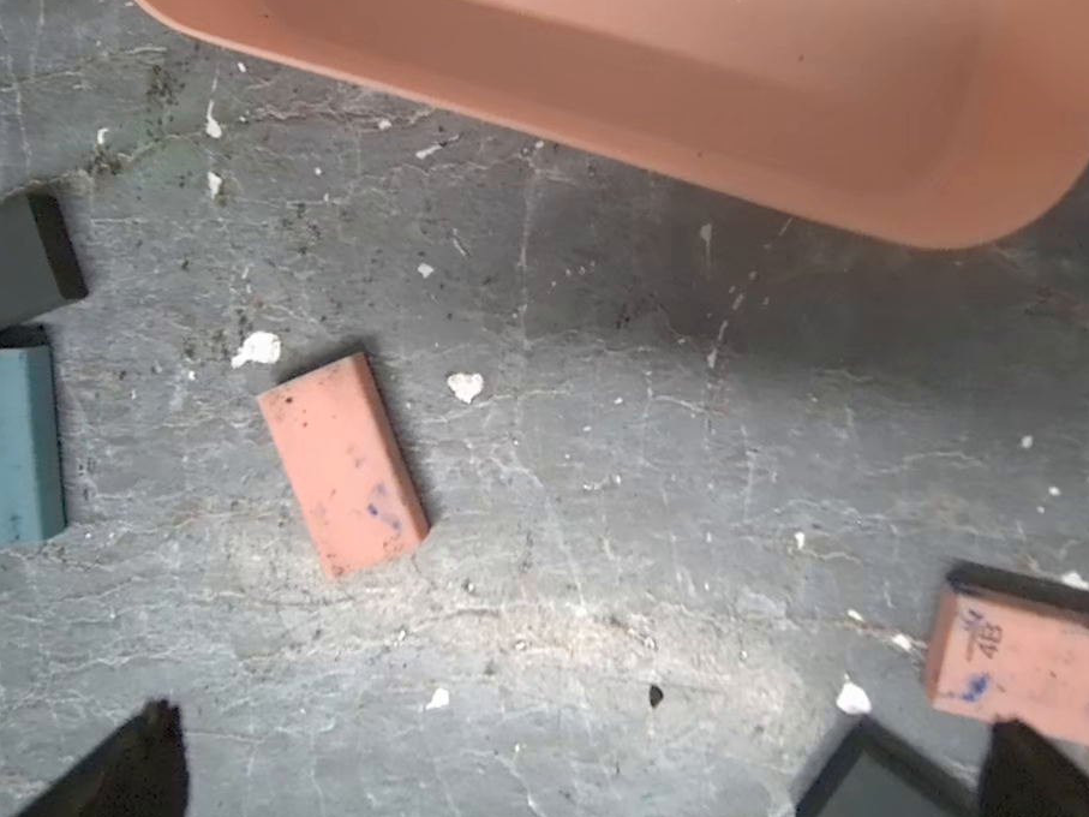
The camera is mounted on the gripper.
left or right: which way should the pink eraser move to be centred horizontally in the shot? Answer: Right.
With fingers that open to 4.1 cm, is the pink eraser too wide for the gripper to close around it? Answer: Nope.
